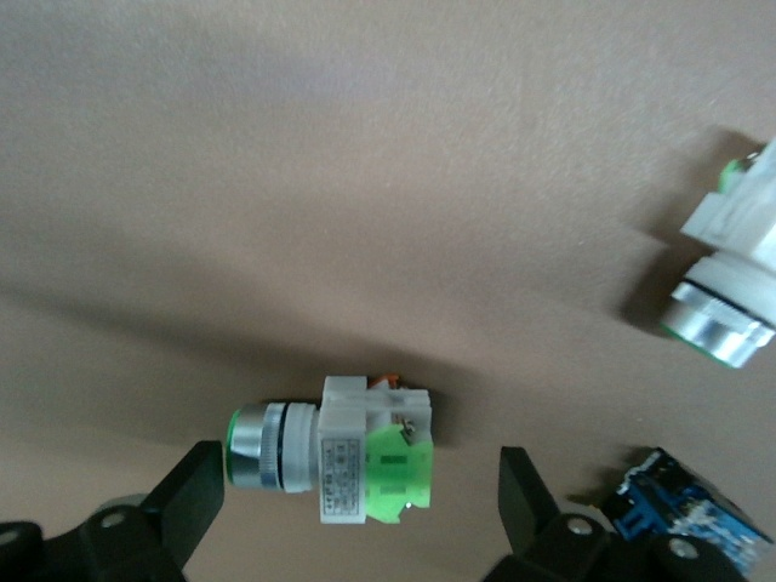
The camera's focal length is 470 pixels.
How far do the fingertips need to slide left or right to match up with the green button at (340, 450)? (in cm) Answer in a sentence.
The lateral move that lines the hand up with the green button at (340, 450) is 0.5 cm to the left.
Up or down in my own frame, to aim at the green button at (340, 450)? Answer in a sentence.
In my own camera frame, to point at the green button at (340, 450) I have to go up.
